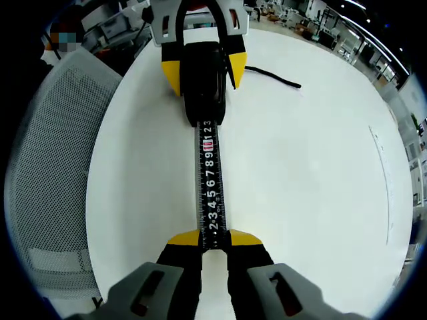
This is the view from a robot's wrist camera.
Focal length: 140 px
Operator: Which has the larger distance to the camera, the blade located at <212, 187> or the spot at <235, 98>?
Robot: the spot at <235, 98>
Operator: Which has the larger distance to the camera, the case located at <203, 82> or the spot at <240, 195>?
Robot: the spot at <240, 195>
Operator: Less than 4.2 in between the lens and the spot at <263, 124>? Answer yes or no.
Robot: no
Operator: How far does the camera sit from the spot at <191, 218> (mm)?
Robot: 131 mm
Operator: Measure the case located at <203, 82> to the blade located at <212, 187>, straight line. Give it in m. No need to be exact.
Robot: 0.10 m
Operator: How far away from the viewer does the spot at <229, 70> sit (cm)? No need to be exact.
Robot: 13 cm
